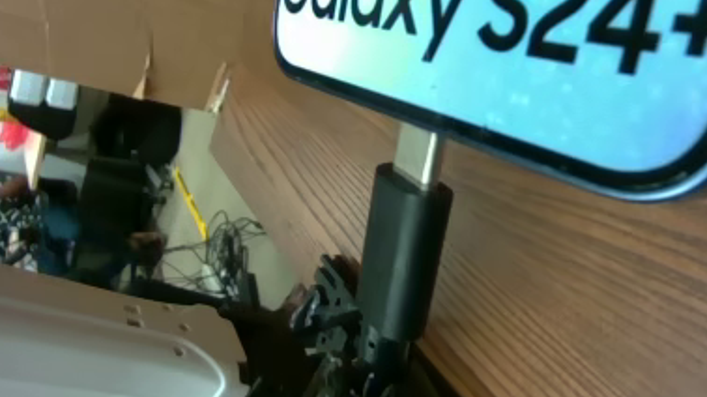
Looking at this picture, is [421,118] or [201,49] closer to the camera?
[421,118]

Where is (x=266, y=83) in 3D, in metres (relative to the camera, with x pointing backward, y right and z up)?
(-0.752, -0.106, 0.143)

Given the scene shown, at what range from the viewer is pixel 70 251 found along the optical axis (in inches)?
121.73

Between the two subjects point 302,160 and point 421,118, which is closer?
point 421,118

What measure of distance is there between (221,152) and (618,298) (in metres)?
0.623

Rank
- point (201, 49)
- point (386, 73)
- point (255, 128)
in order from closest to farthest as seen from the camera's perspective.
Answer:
point (386, 73), point (255, 128), point (201, 49)

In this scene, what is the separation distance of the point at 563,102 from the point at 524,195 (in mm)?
345

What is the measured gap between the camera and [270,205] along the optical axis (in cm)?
70.1

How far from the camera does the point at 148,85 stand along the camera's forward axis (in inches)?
32.04

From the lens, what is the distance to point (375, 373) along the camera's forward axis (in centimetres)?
8.5

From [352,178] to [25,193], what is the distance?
2.988 metres

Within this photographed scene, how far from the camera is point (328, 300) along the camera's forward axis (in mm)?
538

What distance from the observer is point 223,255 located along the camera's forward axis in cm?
267.1

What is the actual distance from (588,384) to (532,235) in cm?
9.5

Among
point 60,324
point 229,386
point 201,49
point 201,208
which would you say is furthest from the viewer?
point 201,208

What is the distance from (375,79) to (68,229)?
3326 mm

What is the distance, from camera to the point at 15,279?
28.7 centimetres

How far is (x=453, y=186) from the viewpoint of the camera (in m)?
0.452

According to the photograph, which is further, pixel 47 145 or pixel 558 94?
pixel 47 145

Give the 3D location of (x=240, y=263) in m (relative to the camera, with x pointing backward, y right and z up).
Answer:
(-2.508, -0.454, -0.259)

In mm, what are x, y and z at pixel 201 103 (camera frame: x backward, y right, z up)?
(-860, -213, 133)

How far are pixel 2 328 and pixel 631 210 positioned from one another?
0.313 meters

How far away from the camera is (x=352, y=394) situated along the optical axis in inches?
3.15
